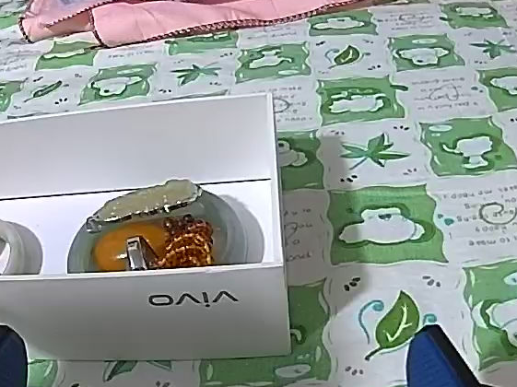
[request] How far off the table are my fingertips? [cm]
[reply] About 4.9 centimeters
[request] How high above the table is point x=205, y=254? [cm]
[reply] About 1.6 centimeters
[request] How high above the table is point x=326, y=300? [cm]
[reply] About 0.0 centimeters
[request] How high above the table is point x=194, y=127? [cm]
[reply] About 3.0 centimeters
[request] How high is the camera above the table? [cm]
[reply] About 15.9 centimeters
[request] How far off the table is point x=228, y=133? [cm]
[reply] About 2.6 centimeters
